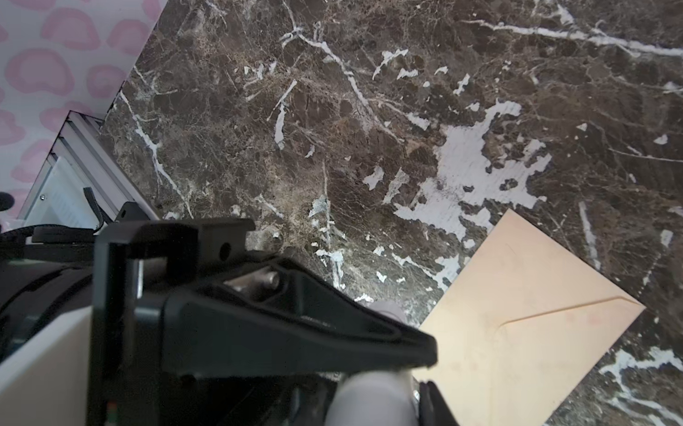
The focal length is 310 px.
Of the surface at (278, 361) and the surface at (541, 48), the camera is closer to the surface at (278, 361).
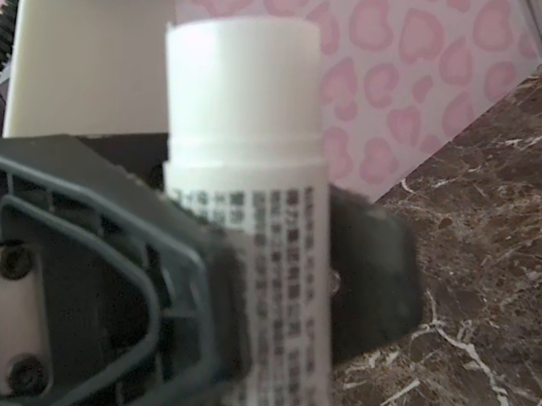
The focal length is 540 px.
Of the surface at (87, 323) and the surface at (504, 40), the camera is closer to the surface at (87, 323).
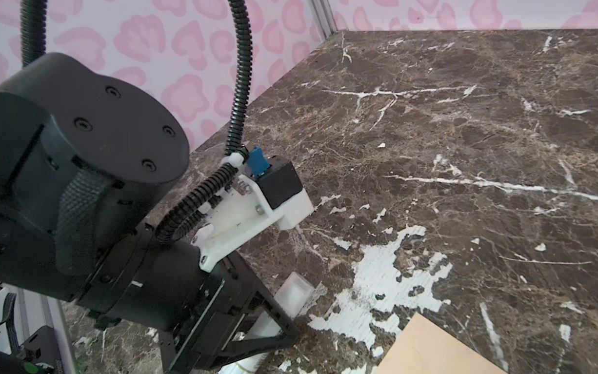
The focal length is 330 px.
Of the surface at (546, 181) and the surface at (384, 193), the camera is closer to the surface at (546, 181).
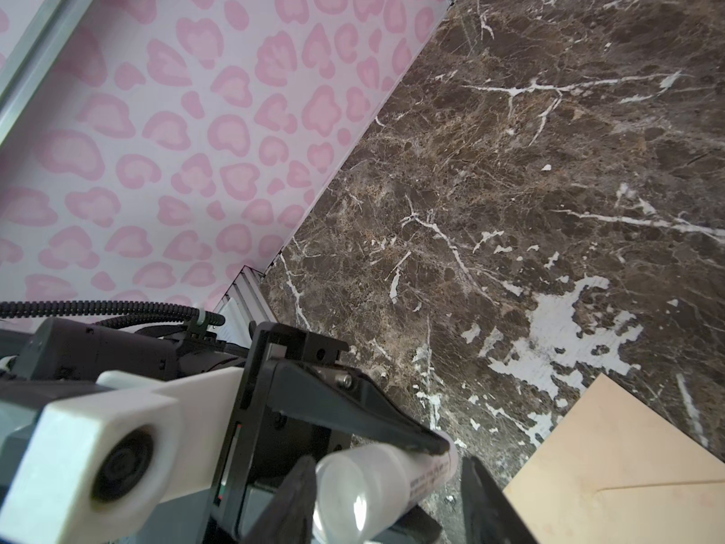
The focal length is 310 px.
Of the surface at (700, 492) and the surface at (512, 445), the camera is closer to the surface at (700, 492).
